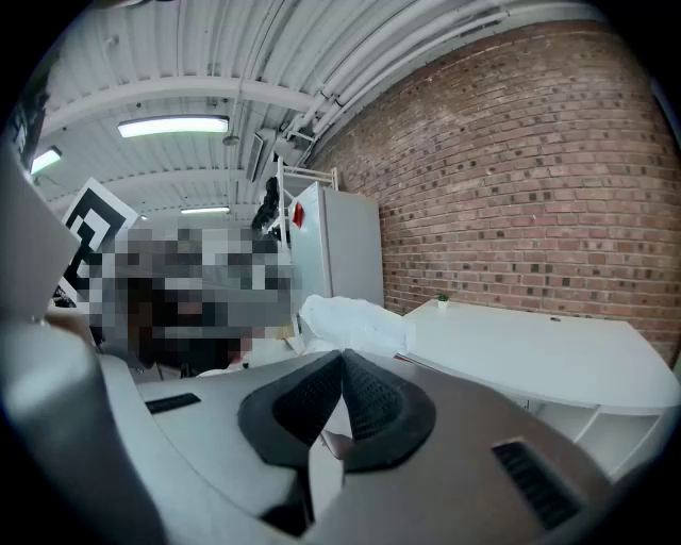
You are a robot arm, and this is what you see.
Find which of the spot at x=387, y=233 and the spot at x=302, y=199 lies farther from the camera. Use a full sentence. Ranking the spot at x=387, y=233 and the spot at x=302, y=199 by depth, the farther comes out as the spot at x=387, y=233.
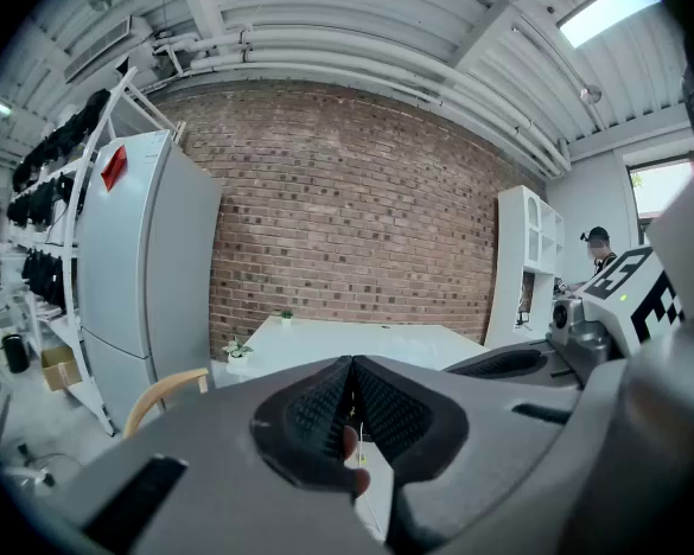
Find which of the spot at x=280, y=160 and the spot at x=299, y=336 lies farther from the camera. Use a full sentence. Ranking the spot at x=280, y=160 and the spot at x=299, y=336 by depth, the farther comes out as the spot at x=280, y=160.
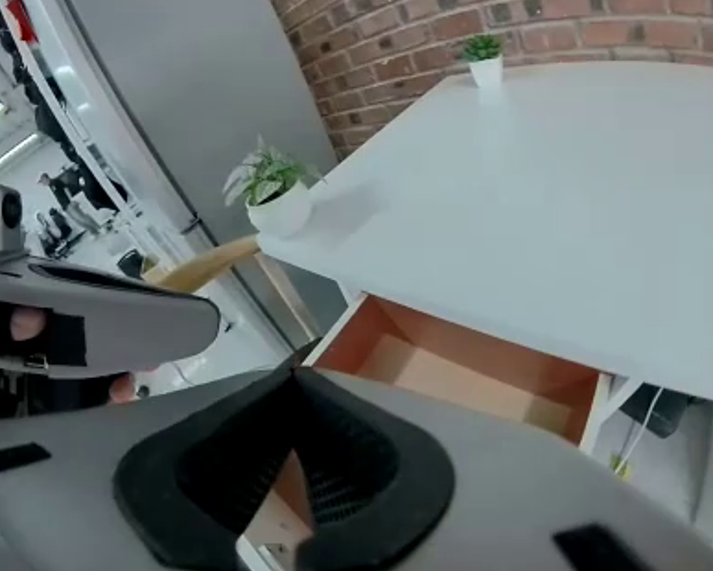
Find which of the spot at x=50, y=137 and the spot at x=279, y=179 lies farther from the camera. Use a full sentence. Ranking the spot at x=50, y=137 and the spot at x=279, y=179 by depth, the farther comes out as the spot at x=50, y=137.
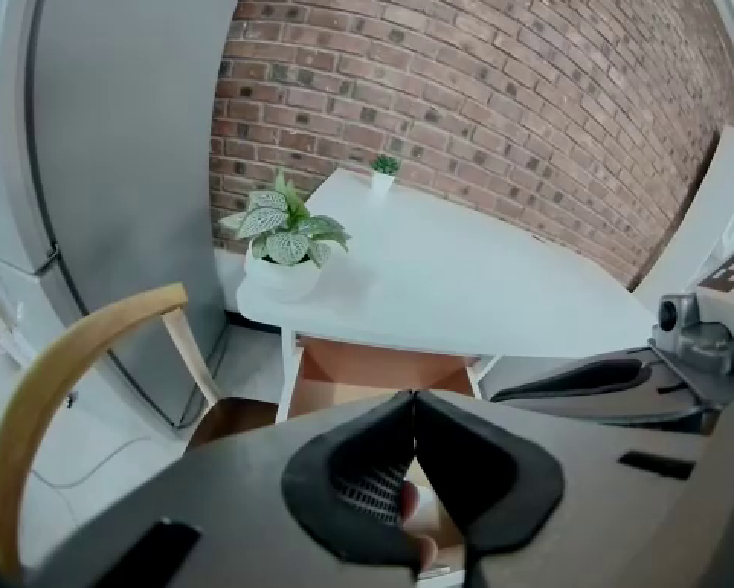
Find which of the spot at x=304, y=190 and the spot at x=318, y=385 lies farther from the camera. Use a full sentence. Ranking the spot at x=304, y=190 and the spot at x=318, y=385 by depth, the farther comes out as the spot at x=304, y=190.
